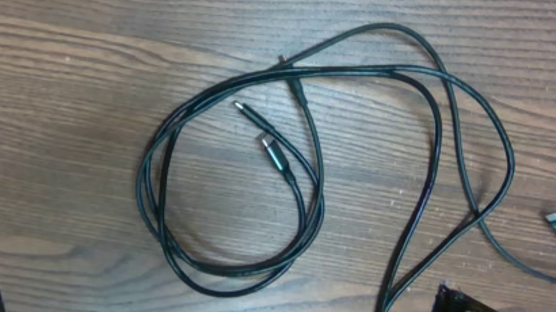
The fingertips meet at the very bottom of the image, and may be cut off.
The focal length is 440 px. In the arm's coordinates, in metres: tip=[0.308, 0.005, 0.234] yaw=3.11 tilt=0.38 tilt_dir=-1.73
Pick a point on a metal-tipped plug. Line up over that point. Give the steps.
Metal-tipped plug: pixel (271, 147)
Where the gripper would land: (205, 174)
Error right in the picture ≈ 0.050 m
Error up in the picture ≈ 0.022 m
Picture right, in the arm's axes = (cos(yaw), sin(yaw)) = (cos(3.11), sin(3.11)) = (-1.000, 0.032)
Picture up, in the arm's axes = (-sin(yaw), cos(yaw)) = (-0.032, -1.000)
Move = error right × picture right + error up × picture up = 0.050 × (-1.000, 0.032) + 0.022 × (-0.032, -1.000) = (-0.051, -0.020) m
Target = tip + move = (0.308, 0.005) + (-0.051, -0.020) = (0.257, -0.015) m
Length of the move = √((-0.051)² + (-0.020)²) = 0.055 m
Lined up to begin with (within 0.02 m)? 0.055 ≥ 0.02, so no
